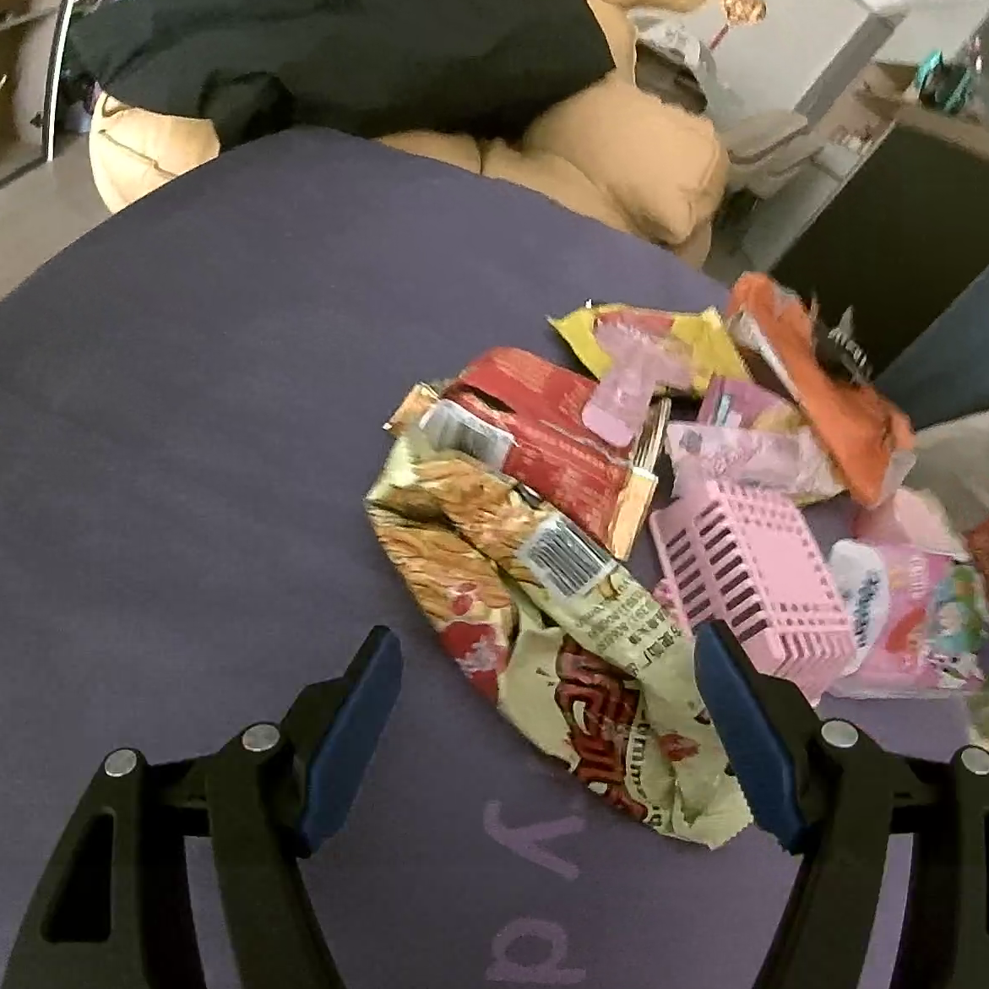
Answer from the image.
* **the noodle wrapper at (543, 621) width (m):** 0.048
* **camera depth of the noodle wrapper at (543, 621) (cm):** 13.4
